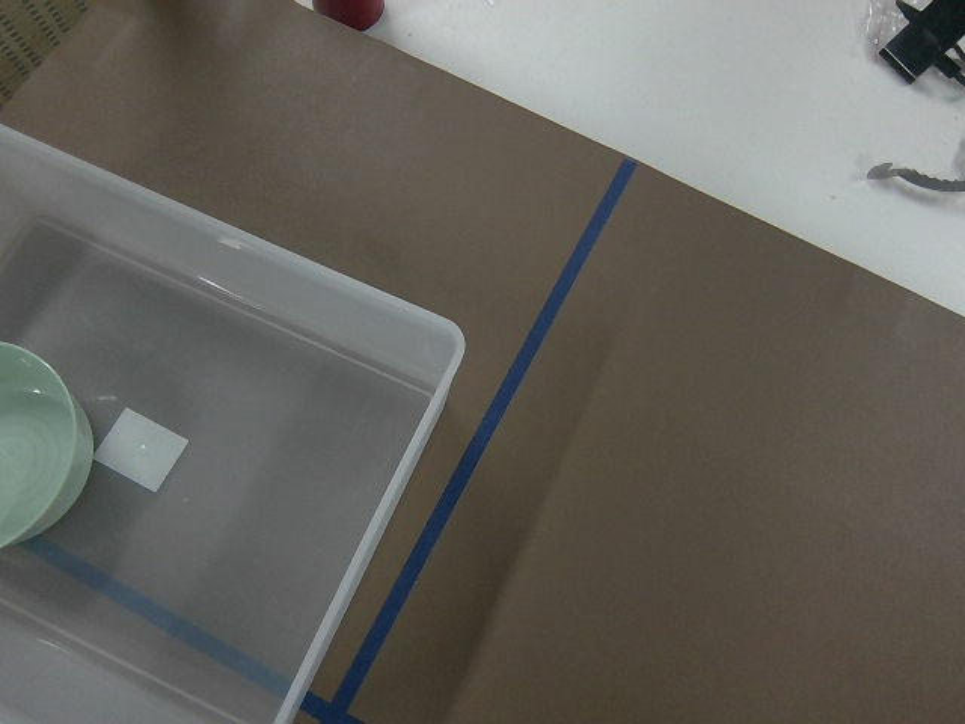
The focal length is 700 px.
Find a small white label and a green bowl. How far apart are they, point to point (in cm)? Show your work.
Small white label: at (139, 448), depth ~ 41.6 cm
Green bowl: at (45, 429), depth ~ 41.4 cm
Difference in the image plane ~ 5.6 cm
Depth difference = 41.6 - 41.4 = 0.2 cm
Straight-line distance = sqrt(difference in the image plane**2 + depth difference**2) = sqrt(5.6**2 + 0.2**2) = 5.6 cm
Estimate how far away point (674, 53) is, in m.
0.63
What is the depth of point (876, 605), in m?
0.41
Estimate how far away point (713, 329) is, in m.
0.46
